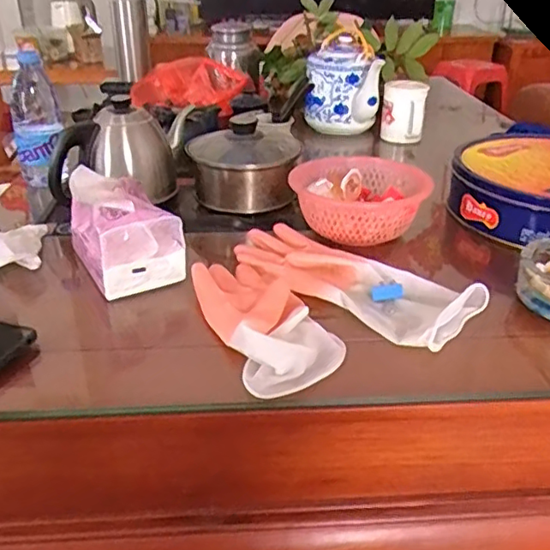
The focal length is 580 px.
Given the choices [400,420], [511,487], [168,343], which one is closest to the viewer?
[400,420]

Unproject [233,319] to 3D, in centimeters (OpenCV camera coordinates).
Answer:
(-4.1, 4.3, 57.5)

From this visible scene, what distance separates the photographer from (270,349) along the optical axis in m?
0.506

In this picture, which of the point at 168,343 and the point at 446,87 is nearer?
the point at 168,343

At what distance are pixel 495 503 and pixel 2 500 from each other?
486 mm

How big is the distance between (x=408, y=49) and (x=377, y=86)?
0.272 m

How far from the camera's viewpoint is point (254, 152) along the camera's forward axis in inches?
33.42

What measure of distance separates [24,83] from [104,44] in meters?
1.784

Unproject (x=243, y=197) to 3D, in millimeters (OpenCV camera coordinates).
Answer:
(-44, -110, 826)

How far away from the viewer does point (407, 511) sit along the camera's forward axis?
23.01 inches

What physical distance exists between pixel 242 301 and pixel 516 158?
482mm

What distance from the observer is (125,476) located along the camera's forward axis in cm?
55.2

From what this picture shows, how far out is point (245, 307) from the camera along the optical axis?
22.90 inches

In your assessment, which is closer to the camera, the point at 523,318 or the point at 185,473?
the point at 185,473

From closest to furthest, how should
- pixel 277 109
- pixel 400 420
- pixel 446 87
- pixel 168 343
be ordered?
pixel 400 420
pixel 168 343
pixel 277 109
pixel 446 87

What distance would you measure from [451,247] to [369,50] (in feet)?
1.565

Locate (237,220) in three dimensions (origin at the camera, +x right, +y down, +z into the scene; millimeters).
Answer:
(-54, -78, 839)

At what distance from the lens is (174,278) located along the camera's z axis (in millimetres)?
661

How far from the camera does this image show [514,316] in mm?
648

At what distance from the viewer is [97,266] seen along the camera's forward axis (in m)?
0.636

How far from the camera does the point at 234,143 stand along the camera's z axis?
84.5 centimetres

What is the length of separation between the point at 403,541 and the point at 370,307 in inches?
9.42

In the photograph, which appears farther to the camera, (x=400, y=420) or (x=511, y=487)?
(x=511, y=487)
